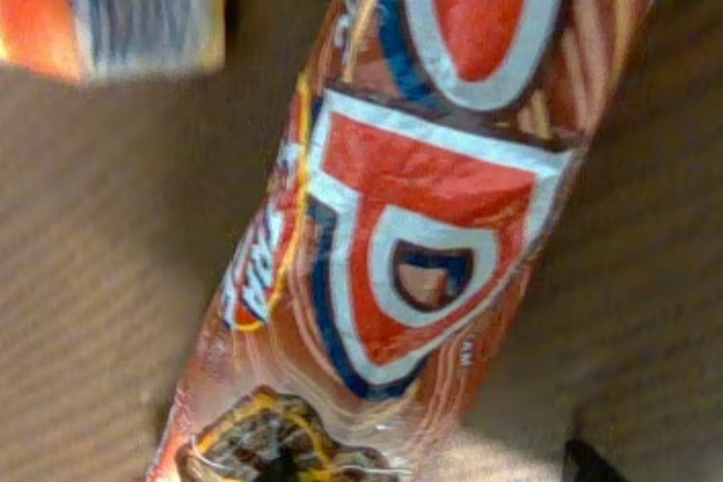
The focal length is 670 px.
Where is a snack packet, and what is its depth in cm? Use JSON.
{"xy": [457, 78], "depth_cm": 6.0}
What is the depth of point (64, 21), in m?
0.07
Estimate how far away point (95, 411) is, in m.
0.14
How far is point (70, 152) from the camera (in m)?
0.12
